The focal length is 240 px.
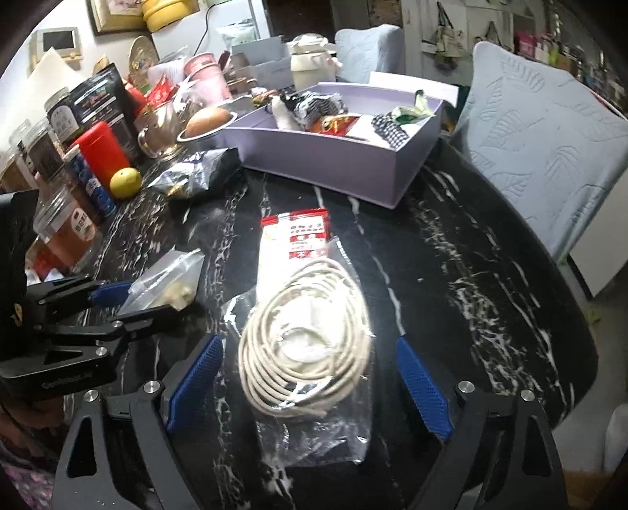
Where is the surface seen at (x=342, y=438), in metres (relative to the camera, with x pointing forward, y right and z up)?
(0.109, 0.019, -0.095)

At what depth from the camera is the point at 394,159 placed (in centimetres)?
16.5

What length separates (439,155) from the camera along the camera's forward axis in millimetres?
256

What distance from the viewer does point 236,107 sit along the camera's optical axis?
38.6 cm

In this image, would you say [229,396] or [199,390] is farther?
[229,396]

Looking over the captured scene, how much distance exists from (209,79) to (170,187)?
375 mm

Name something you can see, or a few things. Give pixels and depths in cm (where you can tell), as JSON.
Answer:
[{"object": "clear bag", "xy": [306, 345]}, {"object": "lavender box", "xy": [334, 165], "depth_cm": 20.7}]

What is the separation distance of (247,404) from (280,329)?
57 millimetres

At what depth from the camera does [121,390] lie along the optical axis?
13.6cm

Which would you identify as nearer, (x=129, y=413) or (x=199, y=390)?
(x=129, y=413)

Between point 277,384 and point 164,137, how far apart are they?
0.511 metres

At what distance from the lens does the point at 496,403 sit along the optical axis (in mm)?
52

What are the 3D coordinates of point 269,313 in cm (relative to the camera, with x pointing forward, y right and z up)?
(12.7, -2.2, -2.4)

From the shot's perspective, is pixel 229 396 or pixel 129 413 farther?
pixel 229 396

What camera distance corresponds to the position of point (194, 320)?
168 mm

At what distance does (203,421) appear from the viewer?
0.400 ft

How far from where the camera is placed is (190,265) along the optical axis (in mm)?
153

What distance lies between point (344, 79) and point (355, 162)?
2.429ft
